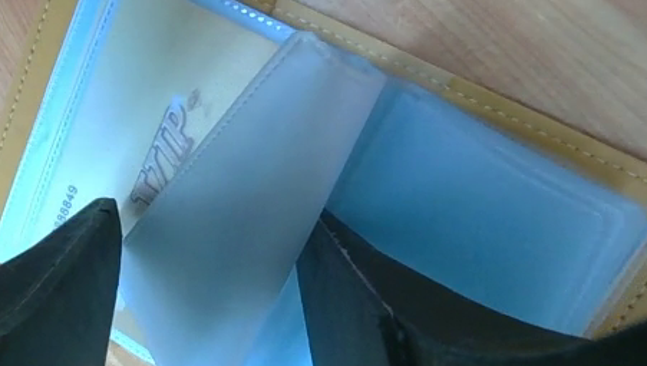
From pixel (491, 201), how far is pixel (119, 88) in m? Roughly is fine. The straight-line distance between pixel (491, 201) and pixel (119, 88) is 0.09 meters.
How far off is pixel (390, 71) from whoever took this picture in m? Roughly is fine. From the lens, pixel (390, 71) is about 0.14 meters away.
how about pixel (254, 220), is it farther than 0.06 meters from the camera Yes
